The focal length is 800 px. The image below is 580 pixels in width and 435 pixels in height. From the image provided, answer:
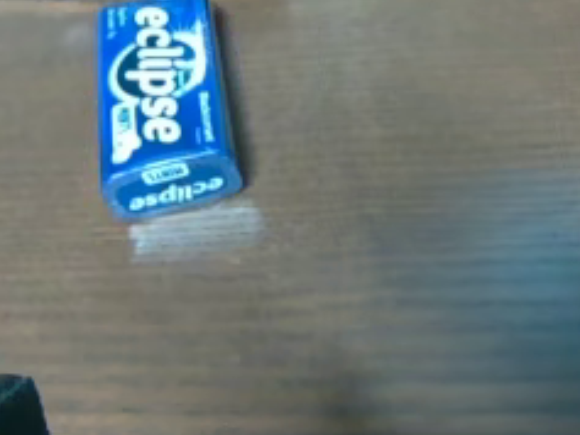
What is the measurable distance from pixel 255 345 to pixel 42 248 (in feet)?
0.254

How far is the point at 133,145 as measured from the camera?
24.3cm

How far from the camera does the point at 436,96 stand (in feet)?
0.867

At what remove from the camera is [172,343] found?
23.4 centimetres

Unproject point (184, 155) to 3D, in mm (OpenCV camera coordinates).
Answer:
(-30, -19, 240)

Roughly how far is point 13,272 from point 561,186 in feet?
0.554

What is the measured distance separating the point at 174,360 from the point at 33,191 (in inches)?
3.19

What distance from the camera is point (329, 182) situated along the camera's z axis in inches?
9.98

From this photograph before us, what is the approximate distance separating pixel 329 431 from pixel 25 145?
14.5 centimetres

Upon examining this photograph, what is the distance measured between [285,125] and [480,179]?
6.8cm

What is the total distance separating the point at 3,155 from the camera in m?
0.282

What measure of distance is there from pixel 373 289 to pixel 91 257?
87 millimetres

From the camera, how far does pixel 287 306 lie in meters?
0.233

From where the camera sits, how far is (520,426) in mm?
204

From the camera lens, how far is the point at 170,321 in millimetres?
238

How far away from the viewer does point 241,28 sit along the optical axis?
296 mm

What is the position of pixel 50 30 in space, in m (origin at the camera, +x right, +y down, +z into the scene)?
(-0.090, -0.072, 0.312)

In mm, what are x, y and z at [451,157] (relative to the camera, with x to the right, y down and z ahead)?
(52, -19, 251)
